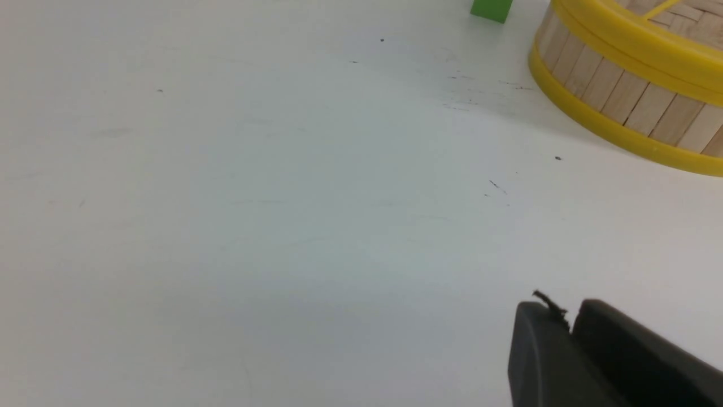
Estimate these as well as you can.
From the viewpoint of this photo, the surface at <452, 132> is 36 centimeters away.
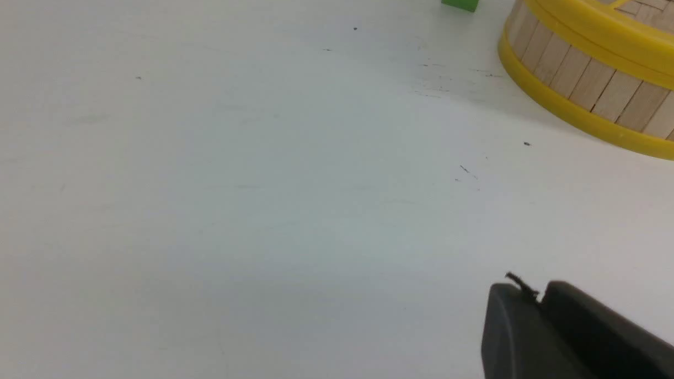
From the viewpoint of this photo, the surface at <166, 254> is 25 centimeters away.
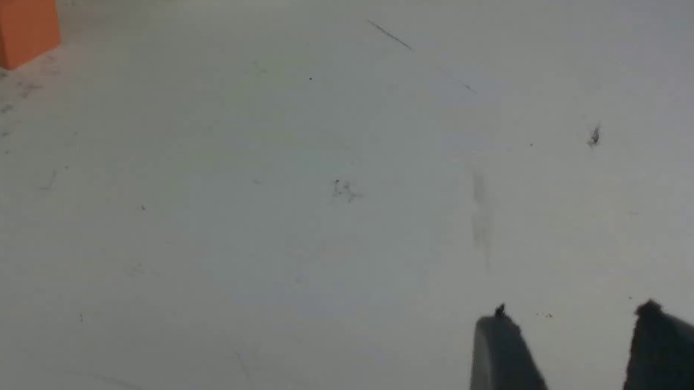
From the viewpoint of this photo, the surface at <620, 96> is 40 centimeters away.
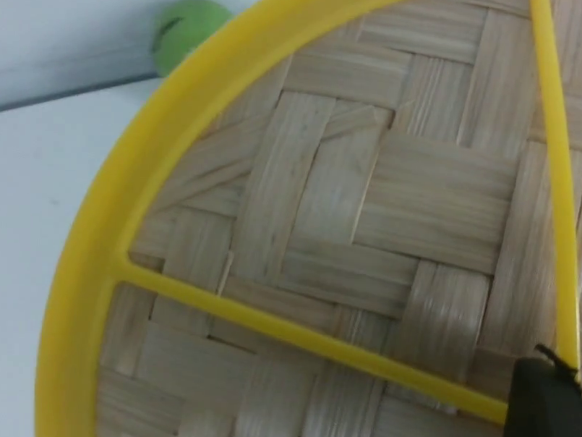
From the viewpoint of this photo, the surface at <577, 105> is 14 centimeters away.
